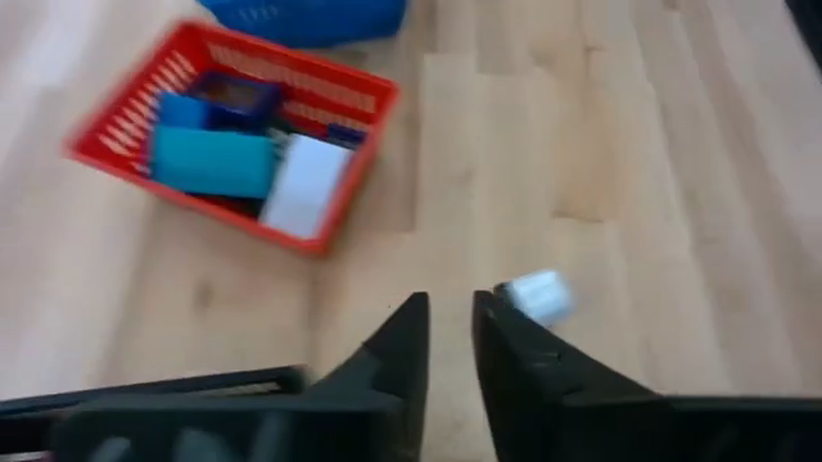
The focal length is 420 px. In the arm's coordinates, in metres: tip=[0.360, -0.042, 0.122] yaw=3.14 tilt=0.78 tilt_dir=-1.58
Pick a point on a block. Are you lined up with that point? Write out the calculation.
Block: at (538, 294)
Spot straight below the gripper: (432, 370)
Error right in the image ≈ 0.058 m
Error up in the image ≈ 0.036 m
Image right, in the arm's axes = (cos(yaw), sin(yaw)) = (cos(3.14), sin(3.14)) = (-1.000, 0.002)
Image up, in the arm's axes = (-sin(yaw), cos(yaw)) = (-0.002, -1.000)
Move = error right × image right + error up × image up = 0.058 × (-1.000, 0.002) + 0.036 × (-0.002, -1.000) = (-0.058, -0.036) m
Target = tip + move = (0.360, -0.042) + (-0.058, -0.036) = (0.302, -0.078) m
Length of the move = √((-0.058)² + (-0.036)²) = 0.068 m
Lined up (within 0.02 m)? 0.068 ≥ 0.02, so no
